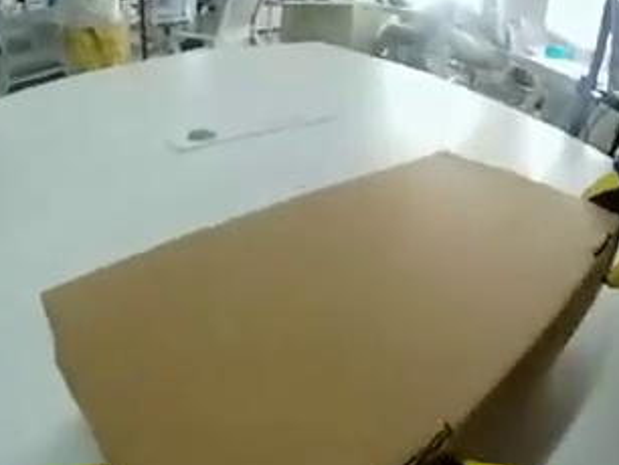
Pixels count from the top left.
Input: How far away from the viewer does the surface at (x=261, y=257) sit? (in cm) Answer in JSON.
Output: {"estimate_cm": 17}
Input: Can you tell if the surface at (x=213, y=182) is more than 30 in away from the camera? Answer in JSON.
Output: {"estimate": false}
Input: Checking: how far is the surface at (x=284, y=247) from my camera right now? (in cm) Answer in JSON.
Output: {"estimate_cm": 18}
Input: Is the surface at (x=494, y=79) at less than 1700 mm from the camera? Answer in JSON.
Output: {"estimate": false}
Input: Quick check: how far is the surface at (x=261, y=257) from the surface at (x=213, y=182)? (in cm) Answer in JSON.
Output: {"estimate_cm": 29}
